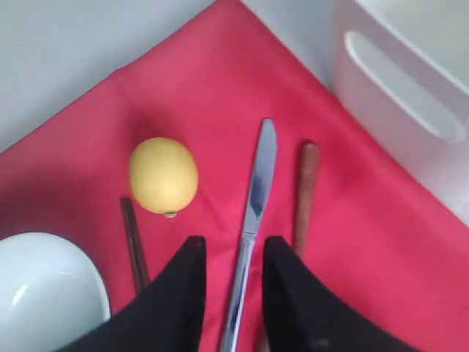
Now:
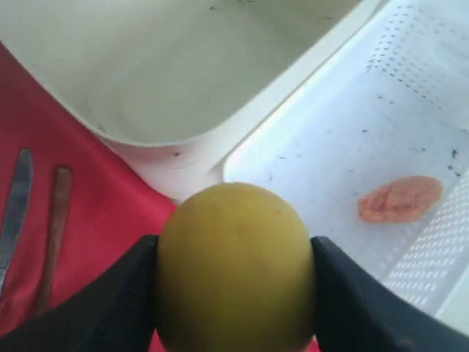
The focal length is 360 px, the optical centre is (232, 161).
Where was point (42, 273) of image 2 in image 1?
[290, 247]
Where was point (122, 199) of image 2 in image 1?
[376, 184]
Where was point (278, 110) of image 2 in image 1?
out of view
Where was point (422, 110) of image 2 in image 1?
out of view
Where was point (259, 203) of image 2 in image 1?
moved
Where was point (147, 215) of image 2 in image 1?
[407, 207]
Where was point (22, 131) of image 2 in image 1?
[267, 101]
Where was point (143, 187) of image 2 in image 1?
[405, 175]
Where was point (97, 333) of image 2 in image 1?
on the gripper
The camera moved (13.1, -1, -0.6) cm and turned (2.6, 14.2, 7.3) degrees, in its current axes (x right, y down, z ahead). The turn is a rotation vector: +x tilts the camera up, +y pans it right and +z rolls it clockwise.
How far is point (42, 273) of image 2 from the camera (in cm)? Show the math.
In image 1: (290, 247)
Lens distortion: small
Corrected for the turn = (290, 247) rotated by (-2.6, -14.2, -7.3) degrees = (212, 261)
Parallax in x = 212 - 42 = 170 px
Pixels from centre = 212 - 232 = -20 px
Depth = (focal length * move right - pixels from centre * move ahead) / parallax = (360 * 13.1 - (-20) * (-0.6)) / 170 = (4716 - 12) / 170 = 4704 / 170 = 27.7 cm
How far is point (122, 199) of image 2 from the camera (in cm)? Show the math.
In image 1: (376, 184)
Lens distortion: small
Corrected for the turn = (376, 184) rotated by (-2.6, -14.2, -7.3) degrees = (283, 187)
Parallax in x = 283 - 122 = 161 px
Pixels from centre = 283 - 232 = 51 px
Depth = (focal length * move right - pixels from centre * move ahead) / parallax = (360 * 13.1 - 51 * (-0.6)) / 161 = (4716 - (-30.6)) / 161 = 4746.6 / 161 = 29.5 cm
